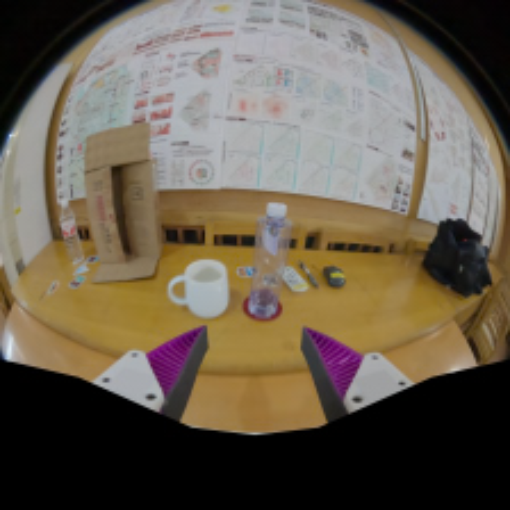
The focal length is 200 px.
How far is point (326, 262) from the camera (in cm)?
64.8
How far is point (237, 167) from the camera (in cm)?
60.1
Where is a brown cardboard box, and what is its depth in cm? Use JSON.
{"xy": [124, 208], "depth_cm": 48.6}
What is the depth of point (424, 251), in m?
0.828
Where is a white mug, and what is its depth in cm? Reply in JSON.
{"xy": [210, 292], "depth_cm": 35.3}
